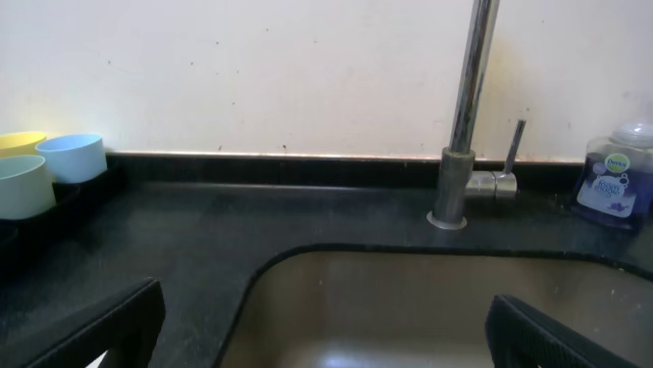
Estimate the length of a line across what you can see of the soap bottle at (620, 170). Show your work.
True size ≈ 14.1 cm
Edges: (604, 223), (635, 121)
Apparent size = √((635 - 604)² + (223 - 121)²) = 107 px
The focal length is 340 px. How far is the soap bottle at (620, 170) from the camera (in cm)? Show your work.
Distance = focal length · true size / apparent size = 340 · 14.1 / 107 = 44.8 cm
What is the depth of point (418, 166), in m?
0.523
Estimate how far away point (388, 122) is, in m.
0.512
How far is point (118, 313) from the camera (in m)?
0.078
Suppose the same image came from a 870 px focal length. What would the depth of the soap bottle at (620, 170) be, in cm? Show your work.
Distance = focal length · true size / apparent size = 870 · 14.1 / 107 = 114.6 cm
